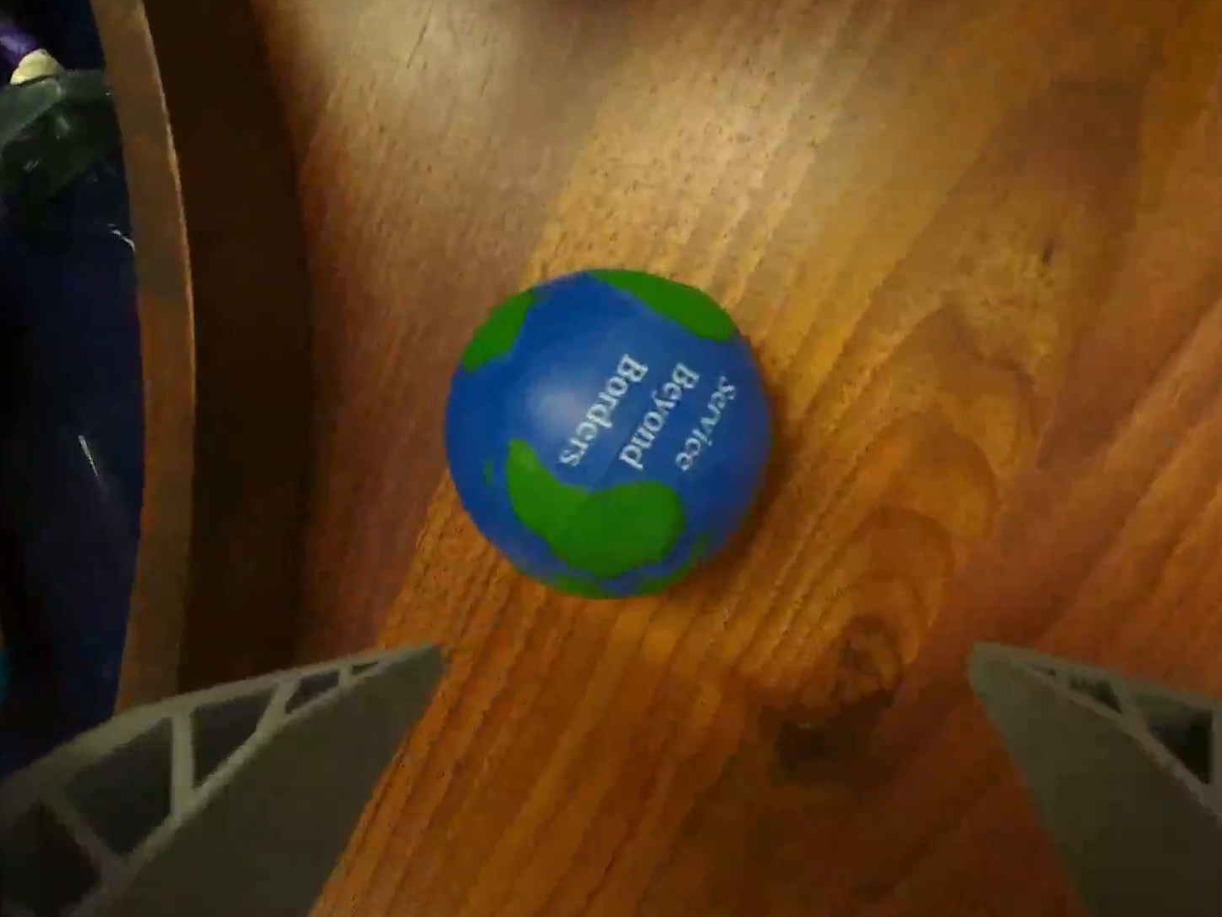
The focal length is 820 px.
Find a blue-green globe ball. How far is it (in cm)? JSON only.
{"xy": [608, 413], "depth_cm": 13.6}
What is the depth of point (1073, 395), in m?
0.19
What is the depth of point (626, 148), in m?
0.19
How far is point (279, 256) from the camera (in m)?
0.20
